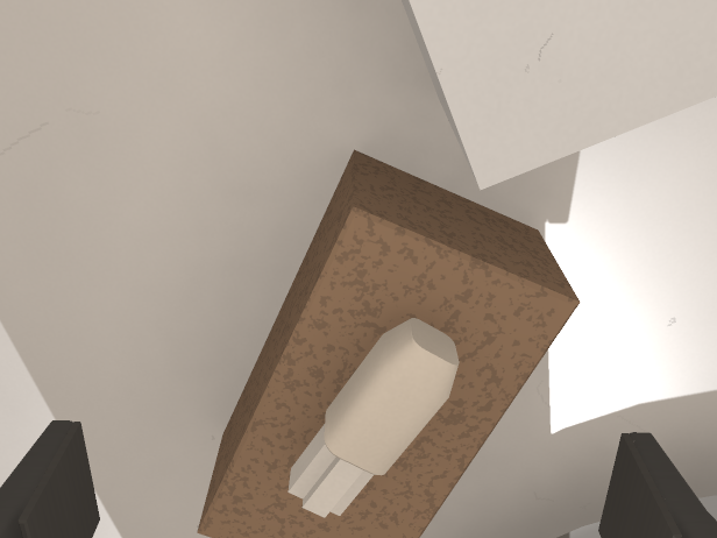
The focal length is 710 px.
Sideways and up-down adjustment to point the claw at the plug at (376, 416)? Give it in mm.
Right: 5 millimetres, then up: 15 millimetres.
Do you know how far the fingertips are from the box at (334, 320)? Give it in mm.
29 millimetres.
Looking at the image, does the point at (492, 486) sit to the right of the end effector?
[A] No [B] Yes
B
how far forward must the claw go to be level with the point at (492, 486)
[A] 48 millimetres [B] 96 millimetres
A
